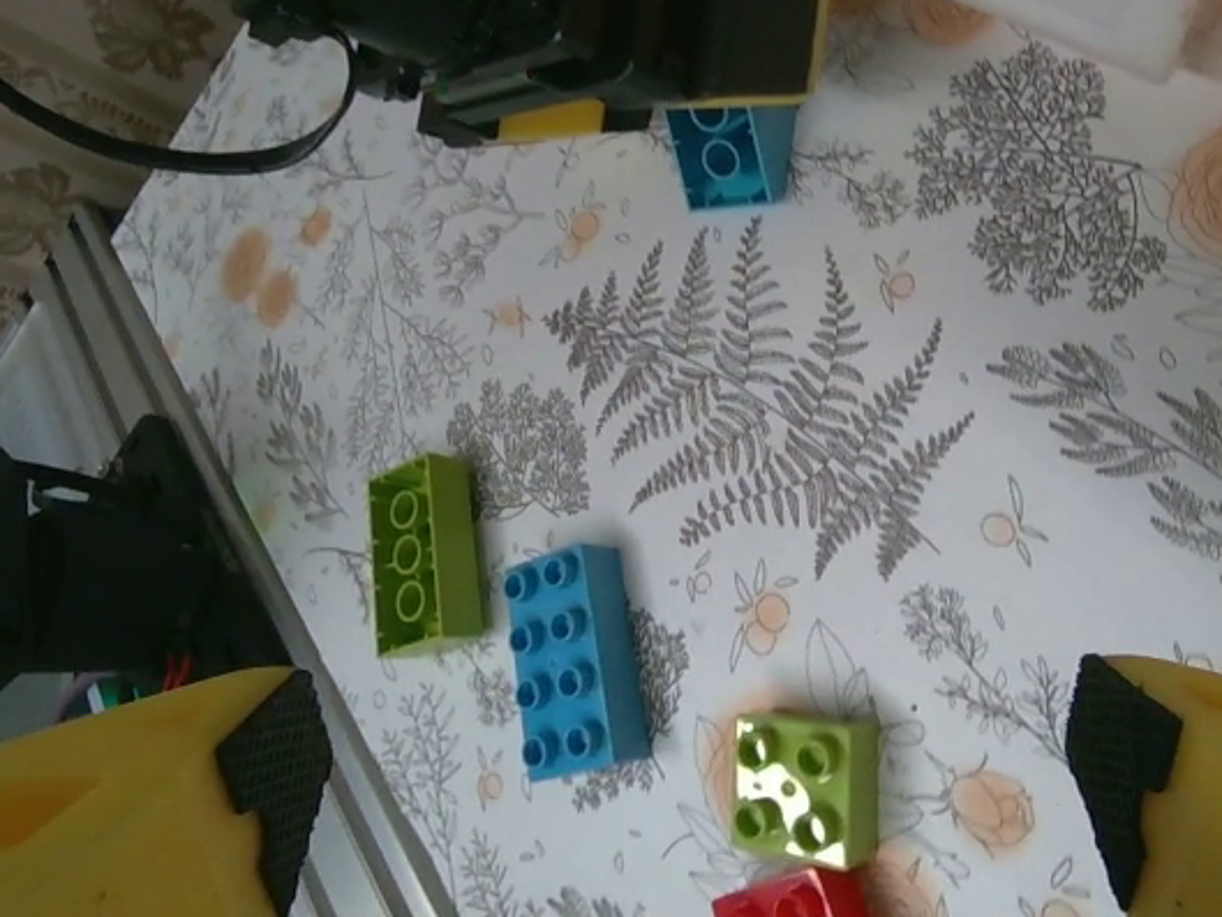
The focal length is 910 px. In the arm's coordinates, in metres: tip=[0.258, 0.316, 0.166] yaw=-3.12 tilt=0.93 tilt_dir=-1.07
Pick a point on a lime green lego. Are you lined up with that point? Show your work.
Lime green lego: at (805, 772)
Spot straight below the gripper: (1025, 694)
Error right in the picture ≈ -0.048 m
Error up in the picture ≈ -0.017 m
Picture right, in the arm's axes = (cos(yaw), sin(yaw)) = (cos(-3.12), sin(-3.12)) = (-1.000, -0.022)
Picture up, in the arm's axes = (-sin(yaw), cos(yaw)) = (0.022, -1.000)
Move = error right × picture right + error up × picture up = -0.048 × (-1.000, -0.022) + (-0.017) × (0.022, -1.000) = (0.048, 0.018) m
Target = tip + move = (0.258, 0.316) + (0.048, 0.018) = (0.306, 0.334) m
Distance to move = √(0.048² + 0.018²) = 0.051 m
Lined up (within 0.02 m)? 0.051 ≥ 0.02, so no
